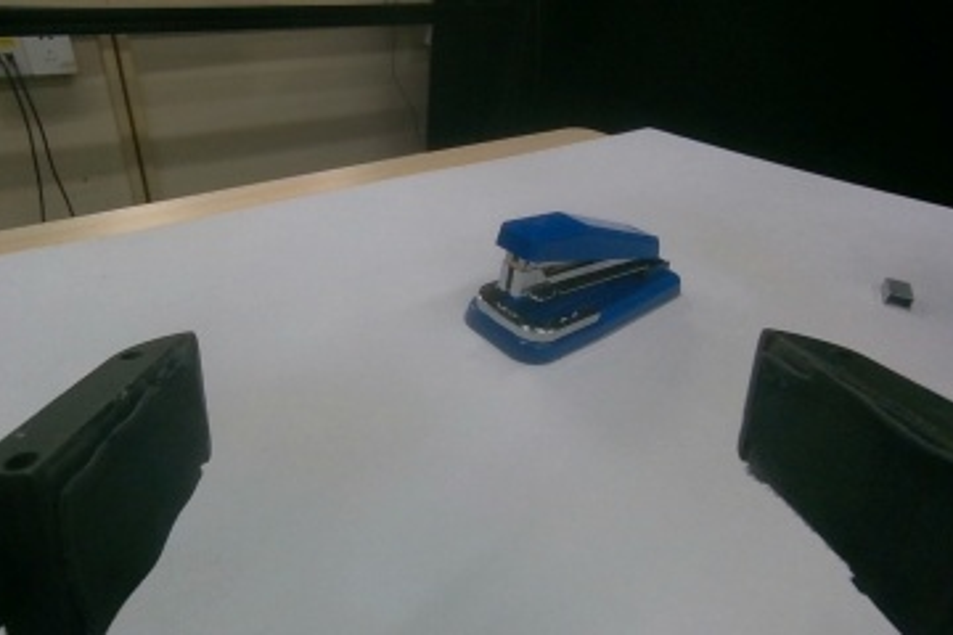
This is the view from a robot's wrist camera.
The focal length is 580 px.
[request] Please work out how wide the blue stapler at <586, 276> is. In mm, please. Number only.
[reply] 69
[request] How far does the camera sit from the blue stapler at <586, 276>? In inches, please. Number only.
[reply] 12.0
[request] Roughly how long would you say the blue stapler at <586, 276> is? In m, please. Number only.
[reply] 0.111
